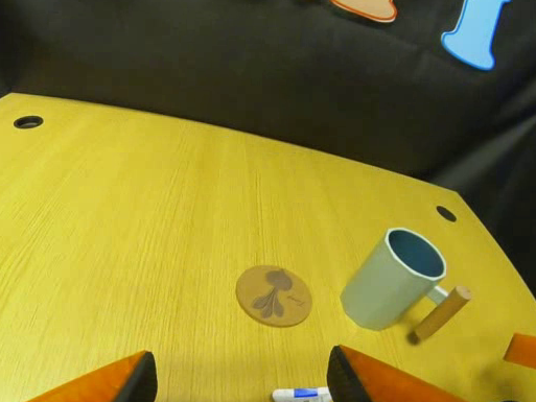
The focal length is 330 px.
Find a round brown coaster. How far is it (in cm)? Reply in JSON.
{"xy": [274, 296], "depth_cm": 32.3}
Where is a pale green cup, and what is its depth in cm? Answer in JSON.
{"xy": [393, 278], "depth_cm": 27.6}
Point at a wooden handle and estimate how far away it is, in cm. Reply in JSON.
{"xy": [440, 314], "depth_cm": 26.8}
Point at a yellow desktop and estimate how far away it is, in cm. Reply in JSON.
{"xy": [47, 253], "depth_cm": 28.7}
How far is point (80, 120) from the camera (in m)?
0.516
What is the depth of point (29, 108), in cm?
50.6
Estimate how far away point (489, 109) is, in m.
0.576
